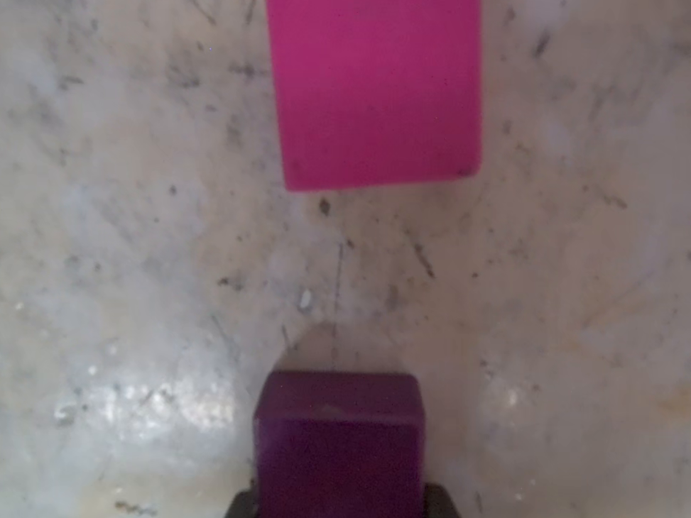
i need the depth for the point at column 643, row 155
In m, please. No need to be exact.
0.08 metres
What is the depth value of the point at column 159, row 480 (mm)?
99 millimetres
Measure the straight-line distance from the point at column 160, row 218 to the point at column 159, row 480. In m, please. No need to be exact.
0.05 metres
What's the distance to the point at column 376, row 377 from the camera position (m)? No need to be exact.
0.09 metres
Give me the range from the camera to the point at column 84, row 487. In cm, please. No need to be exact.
10 centimetres
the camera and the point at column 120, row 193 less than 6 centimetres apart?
no
